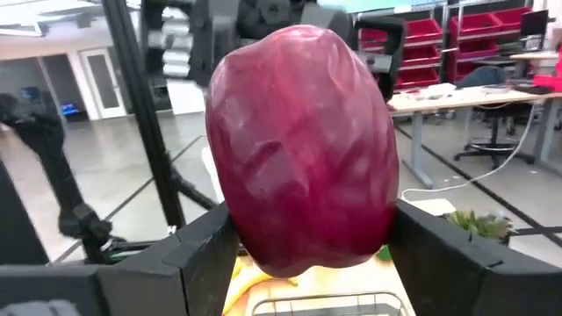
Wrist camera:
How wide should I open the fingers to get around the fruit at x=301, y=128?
58 mm

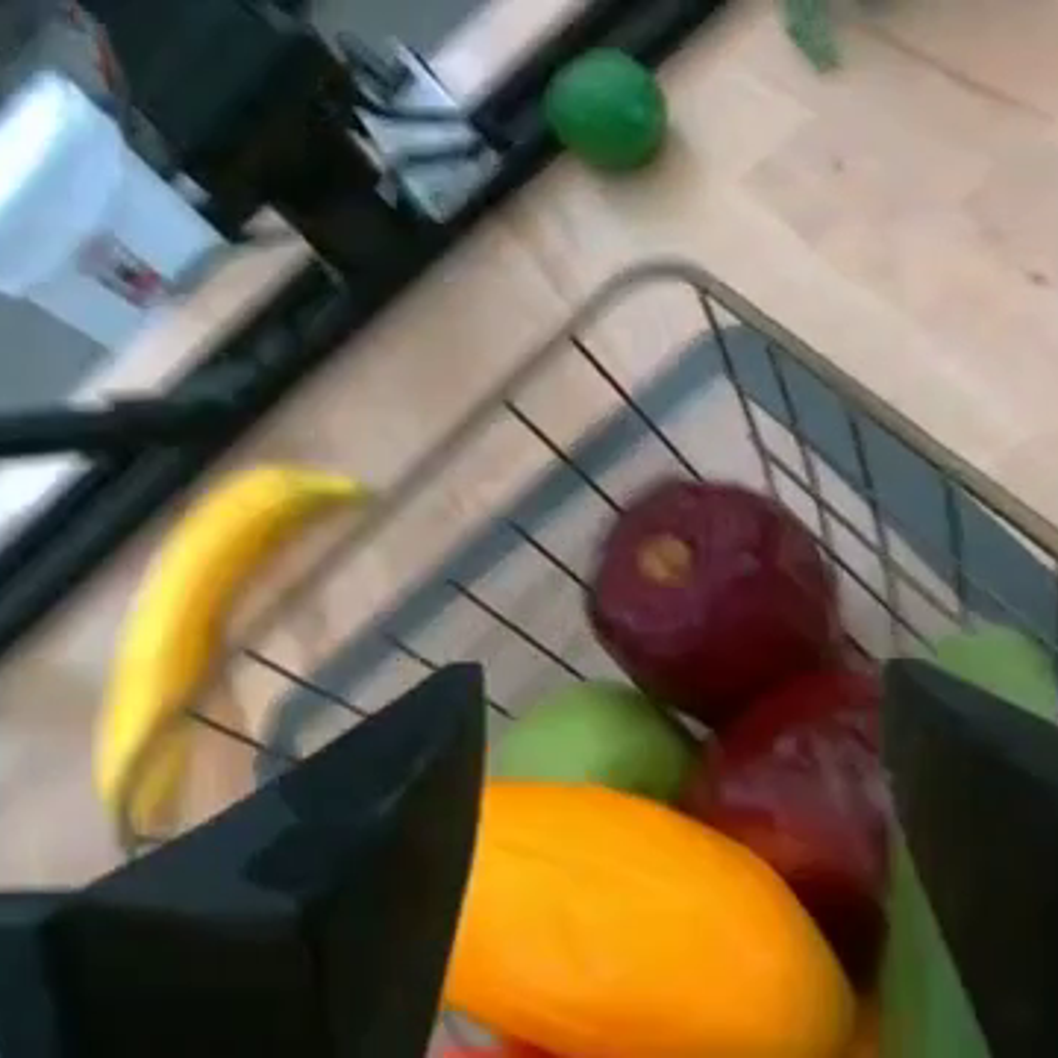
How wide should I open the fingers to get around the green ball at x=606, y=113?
60 mm

